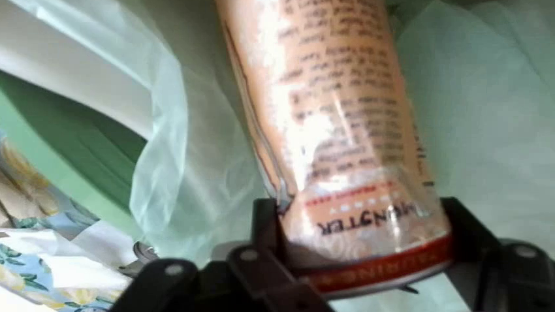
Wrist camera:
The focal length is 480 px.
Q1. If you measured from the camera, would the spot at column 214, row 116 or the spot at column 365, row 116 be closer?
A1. the spot at column 365, row 116

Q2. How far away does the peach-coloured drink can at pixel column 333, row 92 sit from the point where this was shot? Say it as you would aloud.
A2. one hundred thirty-nine millimetres

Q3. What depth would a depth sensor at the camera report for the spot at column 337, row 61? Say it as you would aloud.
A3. one hundred forty millimetres

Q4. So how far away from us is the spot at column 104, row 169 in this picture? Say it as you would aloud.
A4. one hundred fifty-three millimetres

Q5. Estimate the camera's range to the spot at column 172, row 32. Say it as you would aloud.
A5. one hundred forty-nine millimetres

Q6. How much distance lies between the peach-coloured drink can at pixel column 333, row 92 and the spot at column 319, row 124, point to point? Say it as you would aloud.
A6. ten millimetres

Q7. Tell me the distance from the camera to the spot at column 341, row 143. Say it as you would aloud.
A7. one hundred thirty-seven millimetres

